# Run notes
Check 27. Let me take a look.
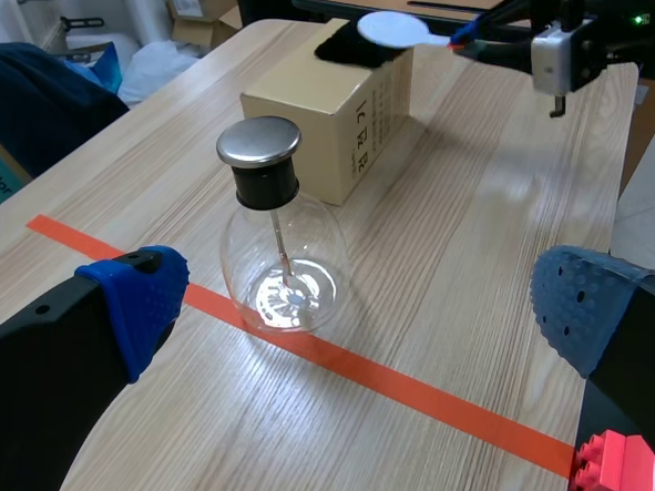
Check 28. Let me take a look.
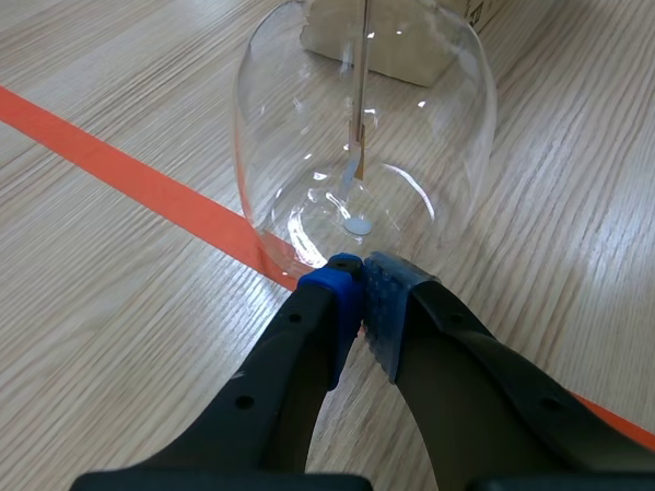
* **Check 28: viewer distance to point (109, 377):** 159 mm.
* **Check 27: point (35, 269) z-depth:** 412 mm.
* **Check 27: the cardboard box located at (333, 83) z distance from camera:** 381 mm.
